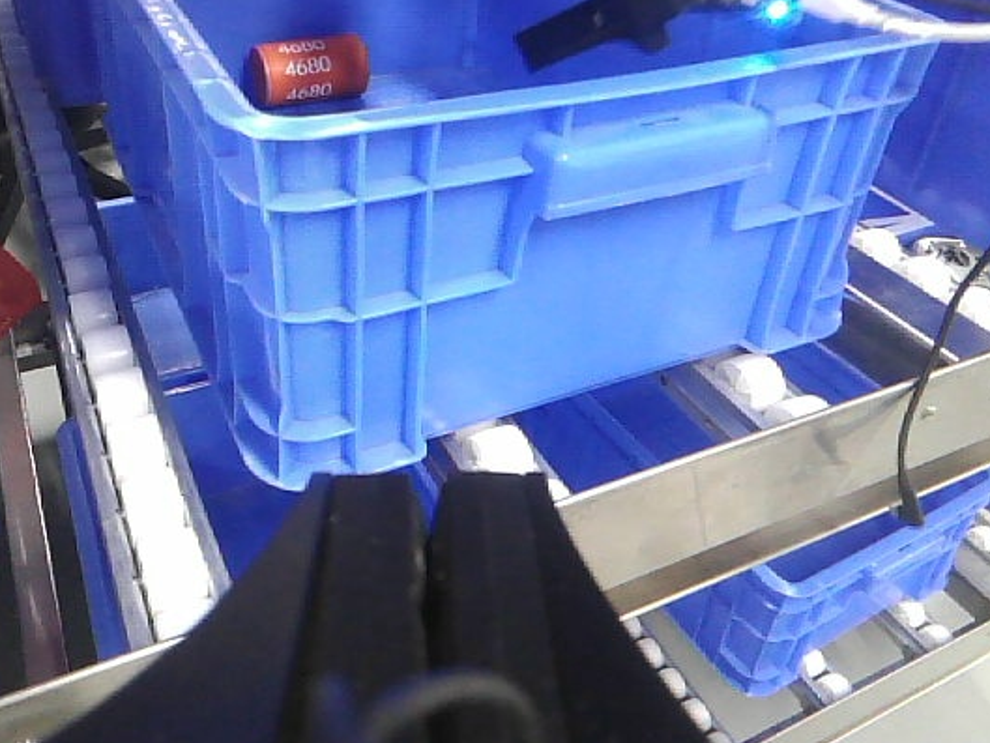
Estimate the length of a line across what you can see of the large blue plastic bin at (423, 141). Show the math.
Real span ~ 43.3 cm
Endpoints: (134, 193), (932, 50)
Span in the image = sqrt((932 - 134)**2 + (193 - 50)**2) = 811 px
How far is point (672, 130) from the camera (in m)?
0.353
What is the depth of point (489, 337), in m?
0.384
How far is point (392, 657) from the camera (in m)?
0.077
